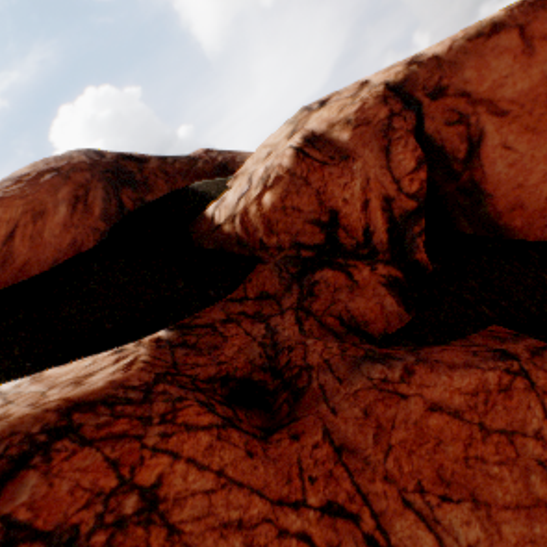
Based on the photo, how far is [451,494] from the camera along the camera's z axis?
430cm

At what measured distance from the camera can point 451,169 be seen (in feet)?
22.3

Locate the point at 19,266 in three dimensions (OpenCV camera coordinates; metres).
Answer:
(-3.04, -0.08, 7.10)

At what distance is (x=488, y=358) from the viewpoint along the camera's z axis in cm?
503

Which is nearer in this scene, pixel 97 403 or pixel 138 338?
pixel 97 403

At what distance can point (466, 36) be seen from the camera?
7.45 m

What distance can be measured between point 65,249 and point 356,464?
4.67 m

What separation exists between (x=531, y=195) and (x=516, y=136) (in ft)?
2.36

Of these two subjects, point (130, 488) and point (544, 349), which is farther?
point (544, 349)

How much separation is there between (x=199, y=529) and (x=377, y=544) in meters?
1.30

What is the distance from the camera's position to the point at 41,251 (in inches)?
284

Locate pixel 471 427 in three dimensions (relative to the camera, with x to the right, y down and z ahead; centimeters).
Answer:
(156, 121, 460)

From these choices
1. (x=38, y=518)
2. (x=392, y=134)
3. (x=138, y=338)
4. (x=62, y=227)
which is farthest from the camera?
(x=62, y=227)

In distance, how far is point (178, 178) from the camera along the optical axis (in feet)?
30.5

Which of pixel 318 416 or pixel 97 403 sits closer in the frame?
pixel 97 403

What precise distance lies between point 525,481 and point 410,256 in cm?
243

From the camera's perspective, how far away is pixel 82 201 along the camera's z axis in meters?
8.01

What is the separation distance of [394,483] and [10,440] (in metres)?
2.66

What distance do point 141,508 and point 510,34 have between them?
681 centimetres

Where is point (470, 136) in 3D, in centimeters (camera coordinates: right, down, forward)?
(224, -155, 687)

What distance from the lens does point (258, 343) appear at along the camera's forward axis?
17.4ft

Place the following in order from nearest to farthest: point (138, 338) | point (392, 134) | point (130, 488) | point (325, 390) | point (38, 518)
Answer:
point (38, 518)
point (130, 488)
point (325, 390)
point (138, 338)
point (392, 134)

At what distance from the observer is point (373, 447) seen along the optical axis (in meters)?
4.44
